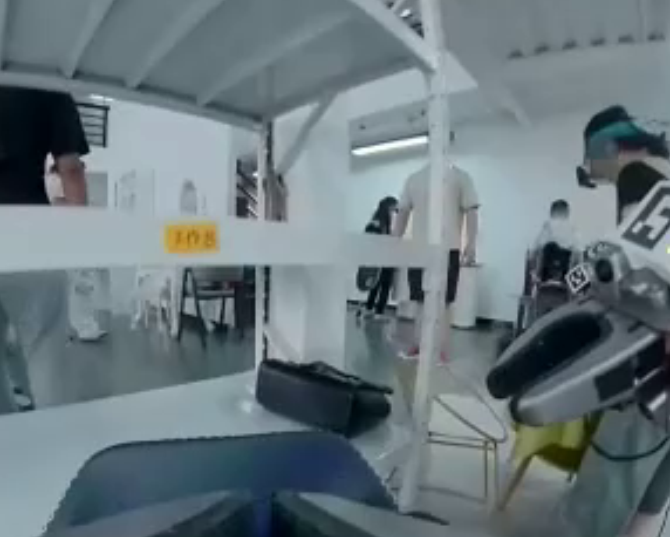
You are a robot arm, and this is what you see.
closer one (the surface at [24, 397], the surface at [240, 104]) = surface at [240, 104]
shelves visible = yes
